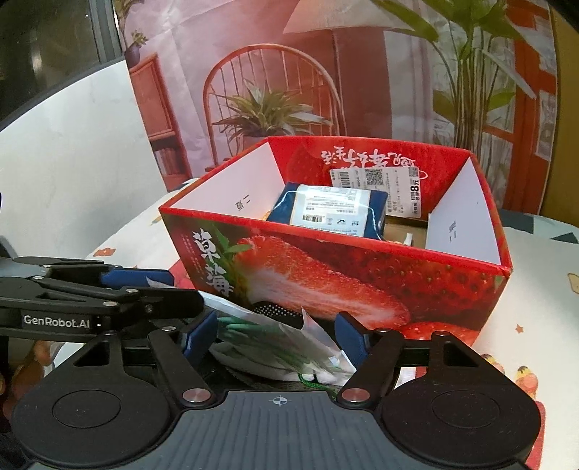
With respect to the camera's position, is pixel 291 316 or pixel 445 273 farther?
pixel 291 316

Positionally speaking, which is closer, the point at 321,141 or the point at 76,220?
the point at 321,141

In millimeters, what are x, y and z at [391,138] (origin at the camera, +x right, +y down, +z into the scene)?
(265, -270, 556)

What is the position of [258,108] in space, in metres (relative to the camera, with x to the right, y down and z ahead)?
(-0.055, -0.394, 0.659)

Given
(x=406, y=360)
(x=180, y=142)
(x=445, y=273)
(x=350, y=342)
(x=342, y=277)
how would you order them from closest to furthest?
(x=406, y=360), (x=350, y=342), (x=445, y=273), (x=342, y=277), (x=180, y=142)

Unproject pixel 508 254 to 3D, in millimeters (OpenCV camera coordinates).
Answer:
(150, 1, 128)

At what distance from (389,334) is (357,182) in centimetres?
33.0

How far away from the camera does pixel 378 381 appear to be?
0.200ft

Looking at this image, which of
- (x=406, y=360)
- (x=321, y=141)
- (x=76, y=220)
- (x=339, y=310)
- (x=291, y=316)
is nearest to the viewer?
(x=406, y=360)

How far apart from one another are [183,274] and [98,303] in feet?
0.90

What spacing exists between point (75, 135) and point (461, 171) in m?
1.38

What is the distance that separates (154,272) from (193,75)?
747 mm

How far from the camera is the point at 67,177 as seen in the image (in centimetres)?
93.9

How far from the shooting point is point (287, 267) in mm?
211

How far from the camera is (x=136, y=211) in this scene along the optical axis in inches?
48.34

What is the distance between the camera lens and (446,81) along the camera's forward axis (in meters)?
0.40

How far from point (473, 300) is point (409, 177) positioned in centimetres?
24.0

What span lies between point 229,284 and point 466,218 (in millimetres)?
251

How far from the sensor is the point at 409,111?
1.604 ft

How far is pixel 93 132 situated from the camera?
3.053ft

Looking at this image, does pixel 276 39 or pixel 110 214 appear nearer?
pixel 276 39

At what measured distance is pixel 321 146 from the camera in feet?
1.23

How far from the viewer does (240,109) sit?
0.69 m
